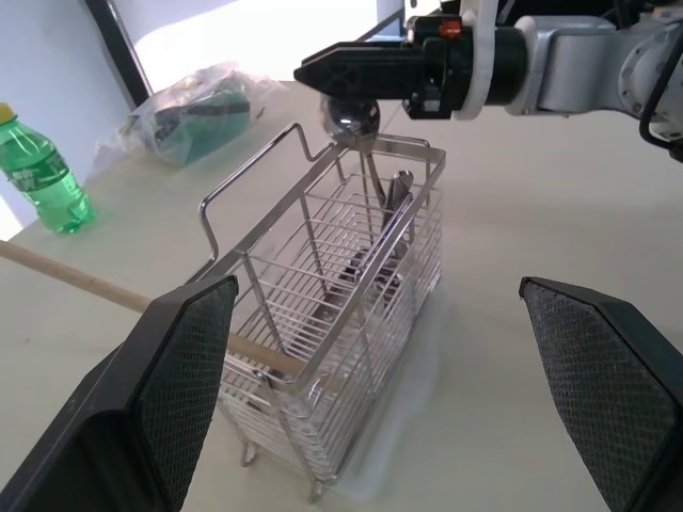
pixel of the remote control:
No remote control visible
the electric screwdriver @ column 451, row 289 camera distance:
Can't see any electric screwdriver
depth reading for the spoon @ column 356, row 118:
25.2 cm
